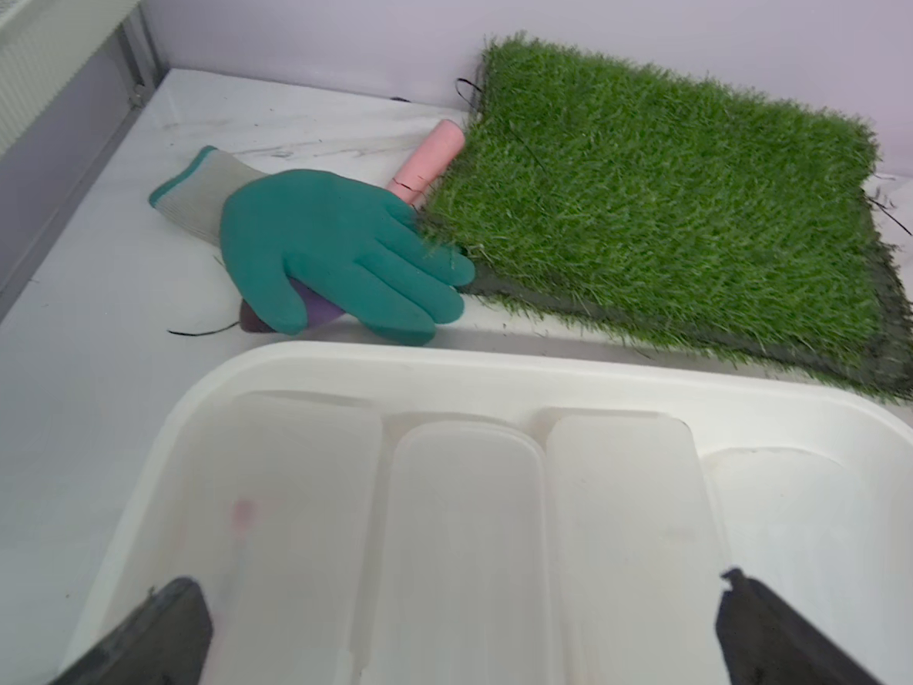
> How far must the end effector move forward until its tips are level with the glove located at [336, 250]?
0.251 metres
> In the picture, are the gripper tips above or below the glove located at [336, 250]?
below
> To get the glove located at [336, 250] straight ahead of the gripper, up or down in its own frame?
down
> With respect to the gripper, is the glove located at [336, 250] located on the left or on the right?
left
